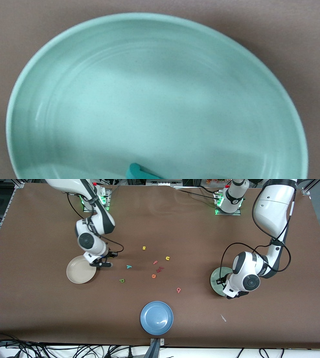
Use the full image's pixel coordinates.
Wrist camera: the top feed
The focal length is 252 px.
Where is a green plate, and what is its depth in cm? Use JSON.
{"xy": [162, 86], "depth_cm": 16.2}
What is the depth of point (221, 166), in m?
0.179
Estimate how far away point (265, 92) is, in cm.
14.1
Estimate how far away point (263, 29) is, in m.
0.147
